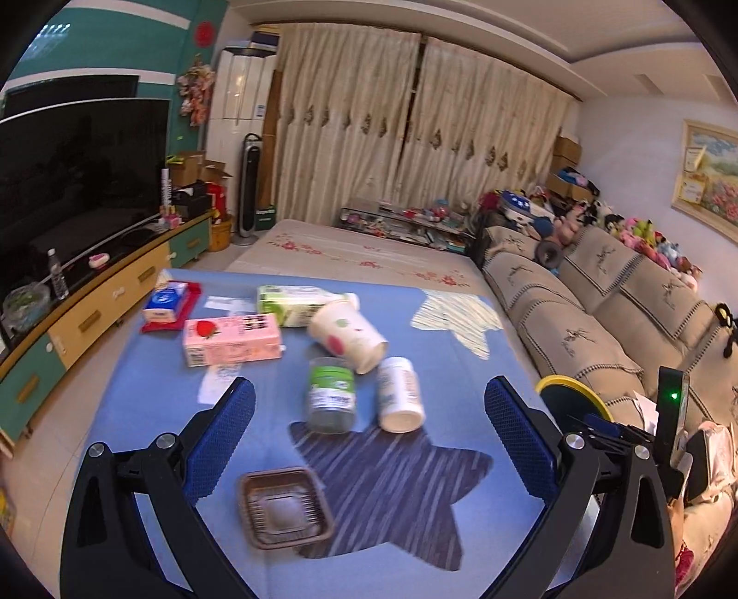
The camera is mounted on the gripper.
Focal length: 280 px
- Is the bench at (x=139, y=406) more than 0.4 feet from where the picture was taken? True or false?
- True.
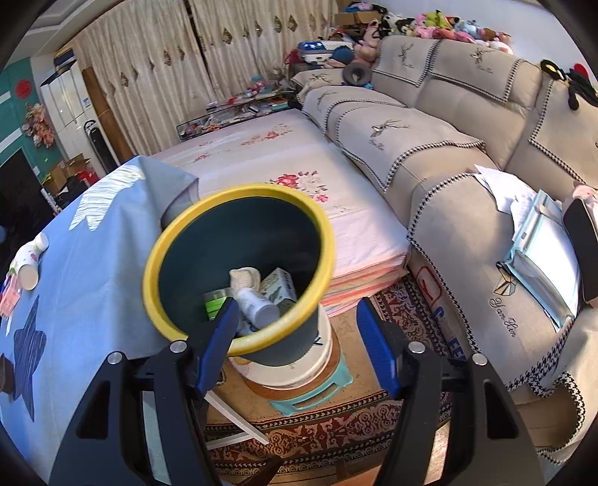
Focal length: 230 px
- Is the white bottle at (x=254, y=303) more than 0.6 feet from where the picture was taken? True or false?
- True.
